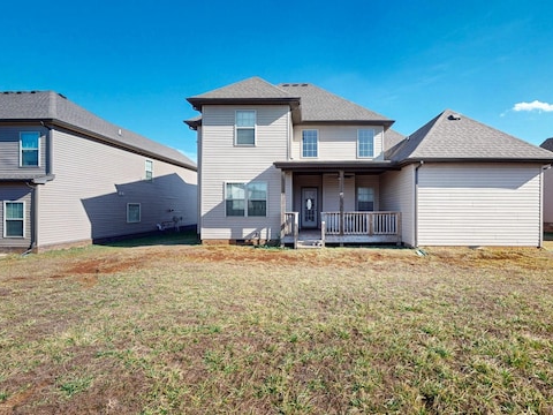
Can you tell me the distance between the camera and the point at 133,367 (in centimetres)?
302

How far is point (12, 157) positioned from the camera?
11476 millimetres

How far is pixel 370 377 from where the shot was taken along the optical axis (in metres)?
2.55

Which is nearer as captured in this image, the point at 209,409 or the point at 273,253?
the point at 209,409

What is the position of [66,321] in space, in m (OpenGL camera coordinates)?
(-2.98, -1.63, -4.35)

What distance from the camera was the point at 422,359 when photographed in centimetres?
278

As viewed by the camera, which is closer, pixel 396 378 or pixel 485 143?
pixel 396 378

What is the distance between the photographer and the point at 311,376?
8.73ft

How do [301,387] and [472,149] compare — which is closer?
[301,387]

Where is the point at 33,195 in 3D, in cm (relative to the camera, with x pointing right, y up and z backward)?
(-853, 44, -1094)

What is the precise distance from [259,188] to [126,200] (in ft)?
26.3

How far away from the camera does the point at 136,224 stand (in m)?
15.7

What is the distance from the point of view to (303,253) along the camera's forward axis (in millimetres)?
9146

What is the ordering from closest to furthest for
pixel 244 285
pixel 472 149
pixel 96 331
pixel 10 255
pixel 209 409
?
pixel 209 409
pixel 96 331
pixel 244 285
pixel 472 149
pixel 10 255

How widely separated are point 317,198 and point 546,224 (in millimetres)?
15109

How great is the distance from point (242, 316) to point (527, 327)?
12.8 feet

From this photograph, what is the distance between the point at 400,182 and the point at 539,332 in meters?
7.82

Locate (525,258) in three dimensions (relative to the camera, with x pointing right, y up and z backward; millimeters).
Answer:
(7459, -1525, -7359)

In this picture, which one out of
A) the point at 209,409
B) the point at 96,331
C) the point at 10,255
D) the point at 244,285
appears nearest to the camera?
the point at 209,409

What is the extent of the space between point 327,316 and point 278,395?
5.77 ft

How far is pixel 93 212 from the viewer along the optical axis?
13.2 metres

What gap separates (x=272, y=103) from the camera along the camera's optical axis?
1062 cm

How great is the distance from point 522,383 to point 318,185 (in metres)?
11.1
